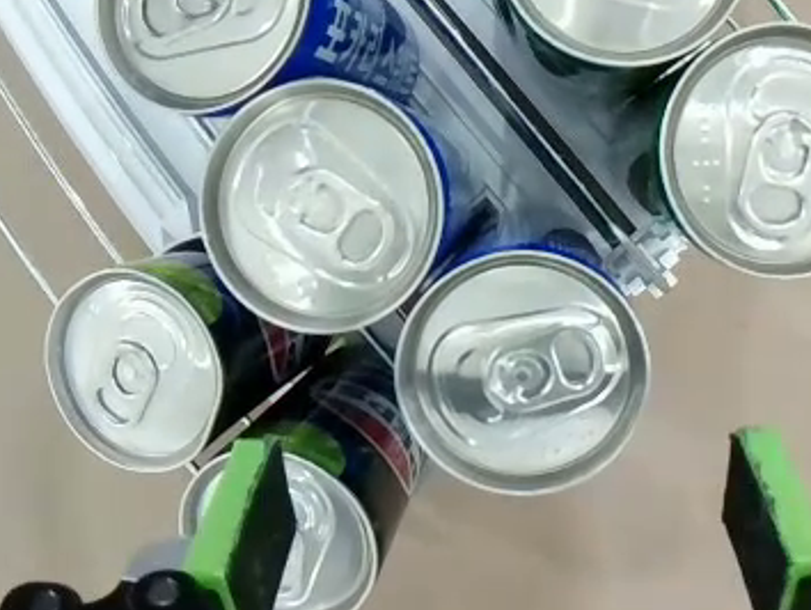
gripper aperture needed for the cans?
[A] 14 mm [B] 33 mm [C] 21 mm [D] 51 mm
D
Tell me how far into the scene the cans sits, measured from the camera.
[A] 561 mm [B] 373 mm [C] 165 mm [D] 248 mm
C
